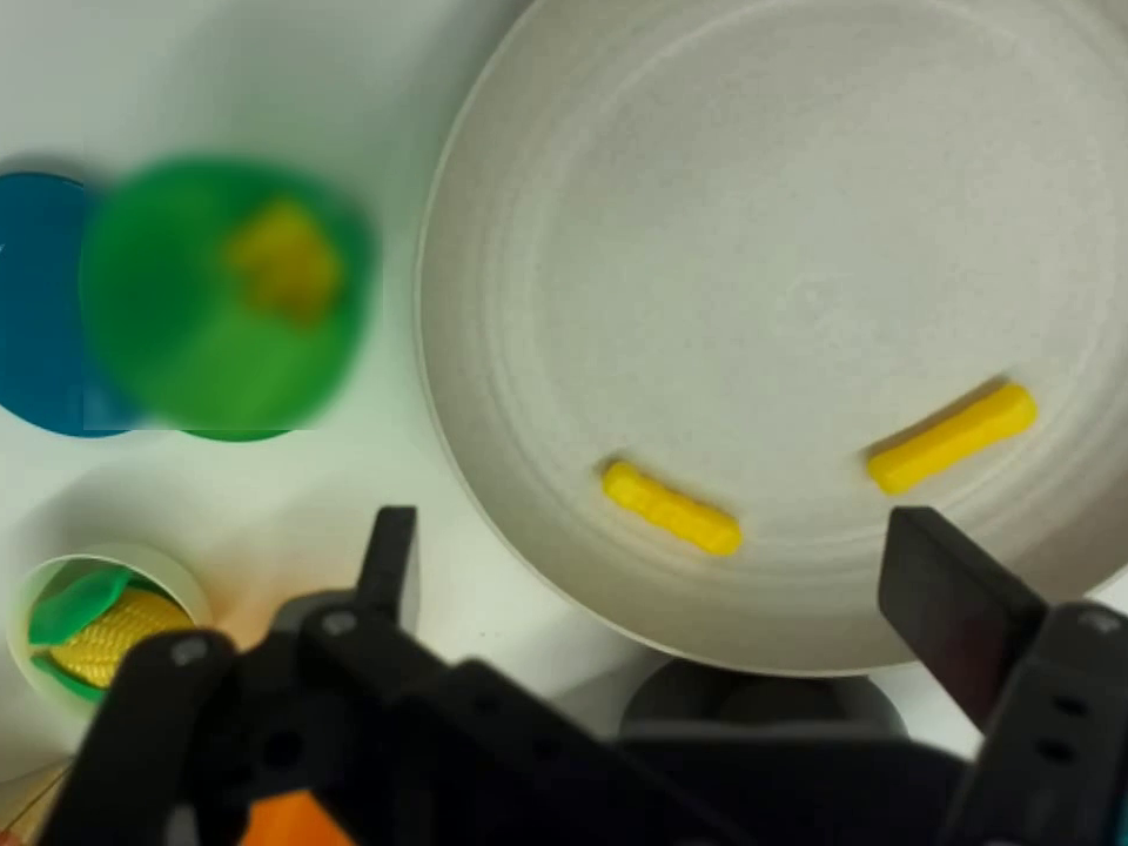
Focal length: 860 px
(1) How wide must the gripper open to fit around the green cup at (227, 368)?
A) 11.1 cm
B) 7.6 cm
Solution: B
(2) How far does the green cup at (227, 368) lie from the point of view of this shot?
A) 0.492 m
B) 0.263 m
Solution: B
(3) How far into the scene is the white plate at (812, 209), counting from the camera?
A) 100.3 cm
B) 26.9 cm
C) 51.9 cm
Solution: B
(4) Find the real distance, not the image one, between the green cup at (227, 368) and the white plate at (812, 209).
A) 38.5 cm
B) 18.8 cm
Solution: B
